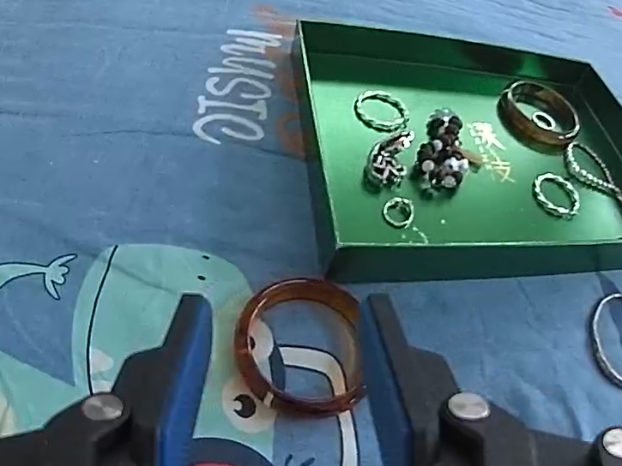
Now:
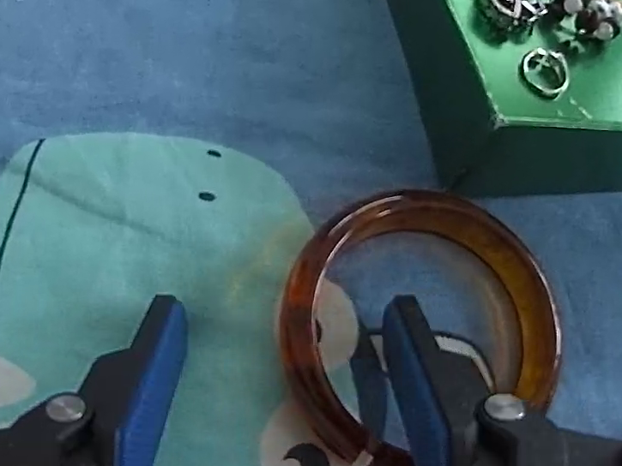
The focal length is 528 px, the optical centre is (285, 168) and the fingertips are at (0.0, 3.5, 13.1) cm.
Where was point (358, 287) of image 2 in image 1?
[273, 324]
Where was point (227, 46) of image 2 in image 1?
[214, 200]
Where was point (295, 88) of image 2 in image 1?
[249, 225]
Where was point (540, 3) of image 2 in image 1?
[403, 168]
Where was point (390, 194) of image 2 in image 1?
[292, 279]
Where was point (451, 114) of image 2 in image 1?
[325, 240]
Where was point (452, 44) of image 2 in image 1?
[324, 204]
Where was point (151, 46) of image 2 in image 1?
[173, 198]
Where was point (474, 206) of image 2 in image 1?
[337, 288]
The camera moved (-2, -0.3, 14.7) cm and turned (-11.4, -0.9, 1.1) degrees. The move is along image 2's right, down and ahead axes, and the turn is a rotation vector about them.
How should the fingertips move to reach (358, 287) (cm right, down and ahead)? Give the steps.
Match in image 1: (273, 324)
Lens distortion: small
With the camera's turn undone = (273, 324) rotated by (11.4, 0.9, -1.1) degrees = (284, 215)
Shift in x = 284 - 358 = -74 px
Pixels from centre = 284 - 285 = -1 px
Depth = (focal length * move right - pixels from centre * move ahead) / shift = (528 * (-2) - (-1) * 14.7) / (-74) = (-1056 - (-14.7)) / (-74) = -1041.3 / (-74) = 14.1 cm
Right of the camera = (x - centre x) * depth / focal length = (358 - 285) * 14.1 / 528 = 1.9 cm
Down from the camera = (y - centre y) * depth / focal length = (287 - 168) * 14.1 / 528 = 3.2 cm
Offset = (right, down, depth) - fingertips = (1.9, 3.2, 14.1) - (0.0, 3.5, 13.1) = (1.9, -0.3, 1.0) cm
Is that point where the fingertips would close? maybe
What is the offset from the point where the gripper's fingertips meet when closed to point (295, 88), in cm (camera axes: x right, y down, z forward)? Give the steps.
Match in image 1: (249, 225)
Lens distortion: small
With the camera's turn undone = (249, 225) rotated by (11.4, 0.9, -1.1) degrees = (257, 120)
Shift in x = 257 - 295 = -38 px
Pixels from centre = 257 - 285 = -28 px
Depth = (focal length * move right - pixels from centre * move ahead) / shift = (528 * (-2) - (-28) * 14.7) / (-38) = (-1056 - (-411.6)) / (-38) = -644.4 / (-38) = 17.0 cm
Right of the camera = (x - centre x) * depth / focal length = (295 - 285) * 17.0 / 528 = 0.3 cm
Down from the camera = (y - centre y) * depth / focal length = (88 - 168) * 17.0 / 528 = -2.6 cm
Offset = (right, down, depth) - fingertips = (0.3, -2.6, 17.0) - (0.0, 3.5, 13.1) = (0.3, -6.1, 3.9) cm
Is that point where the fingertips would close? no
